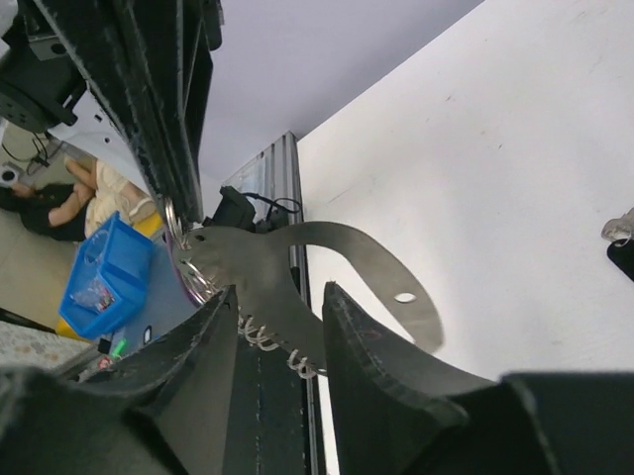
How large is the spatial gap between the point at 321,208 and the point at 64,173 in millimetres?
2846

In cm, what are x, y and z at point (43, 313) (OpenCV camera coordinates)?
(-165.9, 45.9, 244.7)

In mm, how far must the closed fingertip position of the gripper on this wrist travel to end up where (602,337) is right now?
288

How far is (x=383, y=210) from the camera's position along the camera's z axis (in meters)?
0.548

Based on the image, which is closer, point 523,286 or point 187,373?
point 187,373

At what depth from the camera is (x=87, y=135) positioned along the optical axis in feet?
1.443

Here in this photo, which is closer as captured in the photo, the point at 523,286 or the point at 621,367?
the point at 621,367

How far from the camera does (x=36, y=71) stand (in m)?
0.387

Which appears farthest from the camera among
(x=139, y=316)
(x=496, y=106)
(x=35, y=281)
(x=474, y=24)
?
(x=35, y=281)

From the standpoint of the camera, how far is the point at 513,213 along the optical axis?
1.407 feet

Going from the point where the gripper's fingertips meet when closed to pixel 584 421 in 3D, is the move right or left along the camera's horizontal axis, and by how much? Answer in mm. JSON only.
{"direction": "right", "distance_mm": 32}

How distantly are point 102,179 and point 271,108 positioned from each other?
7.033ft

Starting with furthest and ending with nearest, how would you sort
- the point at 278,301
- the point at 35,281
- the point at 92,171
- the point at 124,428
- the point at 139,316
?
the point at 92,171, the point at 35,281, the point at 139,316, the point at 278,301, the point at 124,428

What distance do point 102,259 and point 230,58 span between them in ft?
1.525

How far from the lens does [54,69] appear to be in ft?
1.315

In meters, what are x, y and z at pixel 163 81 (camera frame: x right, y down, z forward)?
(-0.050, -0.051, 0.135)

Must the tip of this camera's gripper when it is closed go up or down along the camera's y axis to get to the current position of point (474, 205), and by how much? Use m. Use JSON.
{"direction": "up", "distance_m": 0.053}

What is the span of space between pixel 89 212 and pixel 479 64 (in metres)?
2.592

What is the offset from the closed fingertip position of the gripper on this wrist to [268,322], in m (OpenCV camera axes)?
(-0.009, 0.019, 0.044)

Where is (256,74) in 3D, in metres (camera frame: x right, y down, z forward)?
(-0.111, -0.293, 0.763)

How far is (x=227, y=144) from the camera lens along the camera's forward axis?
2.886 feet

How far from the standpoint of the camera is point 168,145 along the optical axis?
0.469ft

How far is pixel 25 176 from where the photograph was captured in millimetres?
844

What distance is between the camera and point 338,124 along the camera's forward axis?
2.410 ft

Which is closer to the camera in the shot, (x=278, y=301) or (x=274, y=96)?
(x=278, y=301)

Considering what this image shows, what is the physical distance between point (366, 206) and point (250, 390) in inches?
10.99

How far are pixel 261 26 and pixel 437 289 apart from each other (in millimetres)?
525
